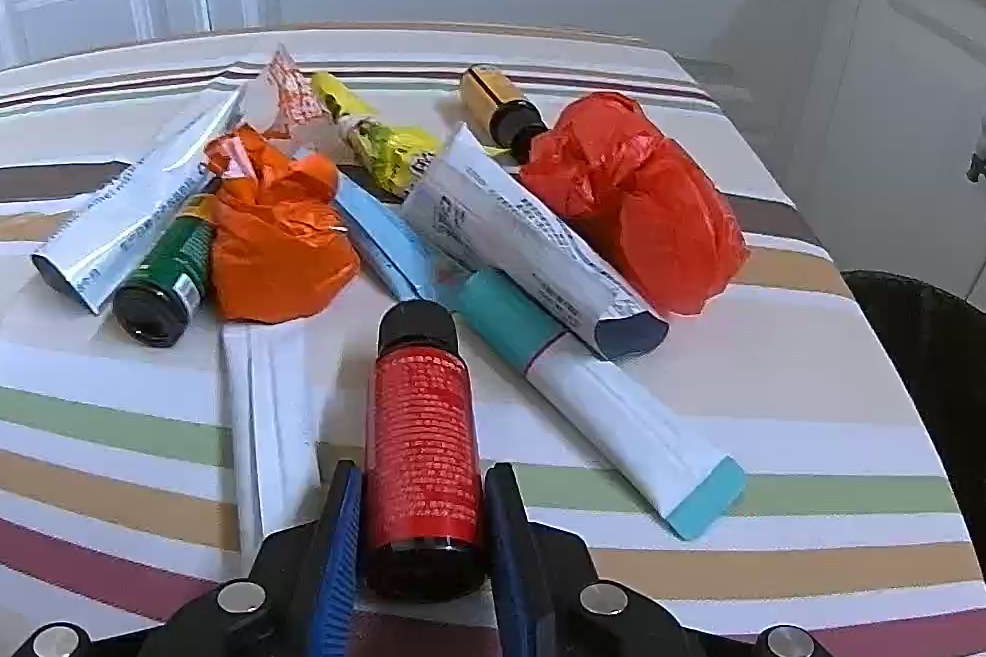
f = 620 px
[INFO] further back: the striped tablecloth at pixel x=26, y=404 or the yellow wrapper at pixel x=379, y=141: yellow wrapper
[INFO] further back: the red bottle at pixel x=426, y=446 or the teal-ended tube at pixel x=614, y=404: teal-ended tube
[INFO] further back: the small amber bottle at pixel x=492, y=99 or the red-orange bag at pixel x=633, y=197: small amber bottle
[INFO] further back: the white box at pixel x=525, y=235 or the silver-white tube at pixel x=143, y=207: silver-white tube
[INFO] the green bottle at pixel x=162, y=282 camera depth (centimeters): 16.1
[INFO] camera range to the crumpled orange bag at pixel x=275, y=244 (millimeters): 162
